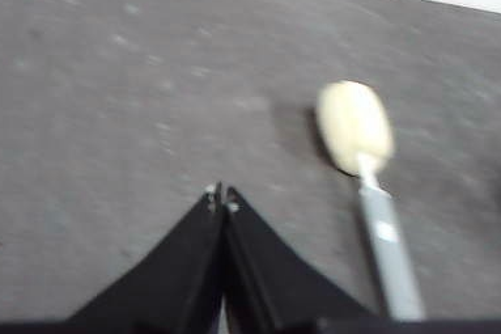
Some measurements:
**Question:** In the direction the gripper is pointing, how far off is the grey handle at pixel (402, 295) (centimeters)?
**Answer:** Approx. 18.2 cm

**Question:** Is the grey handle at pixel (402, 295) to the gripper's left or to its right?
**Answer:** Right

